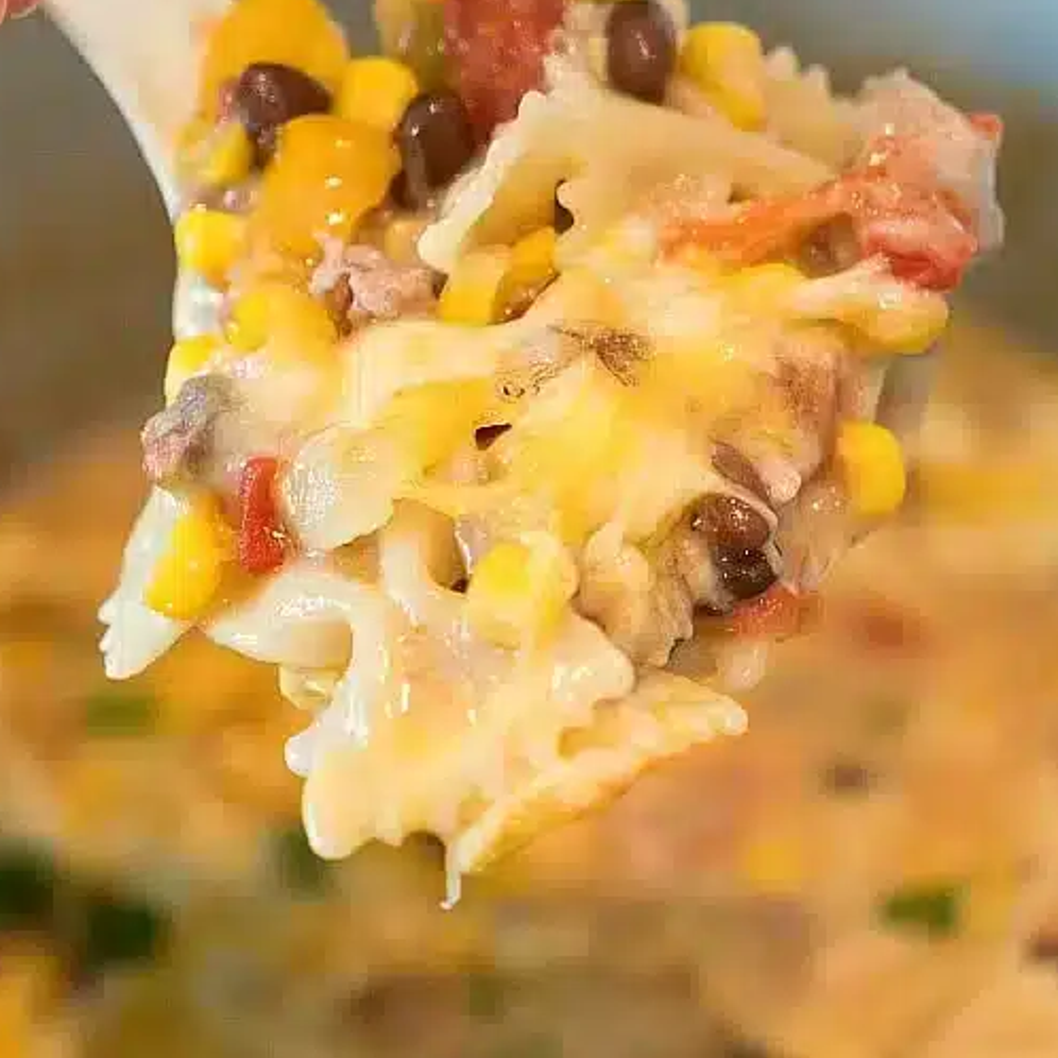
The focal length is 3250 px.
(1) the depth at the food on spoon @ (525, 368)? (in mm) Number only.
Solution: 317
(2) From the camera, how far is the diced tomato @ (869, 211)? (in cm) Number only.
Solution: 33.7
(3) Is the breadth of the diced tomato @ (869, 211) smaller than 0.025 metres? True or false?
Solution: true
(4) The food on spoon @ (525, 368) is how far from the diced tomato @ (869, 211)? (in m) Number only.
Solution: 0.045
